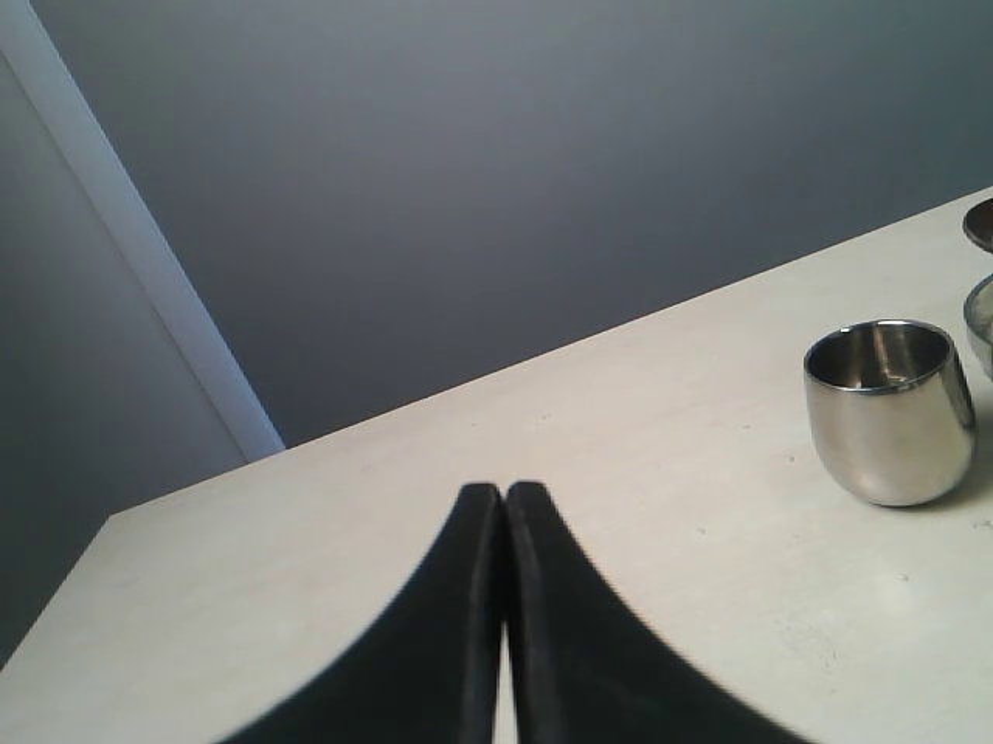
Operator: Test item: indicate whether the small steel cup located at (889, 411) is located left or right of the gripper.
Robot: right
Operator: find the forward offset of the small steel cup located at (889, 411) from the fingertips along the tool axis
Robot: approximately 235mm
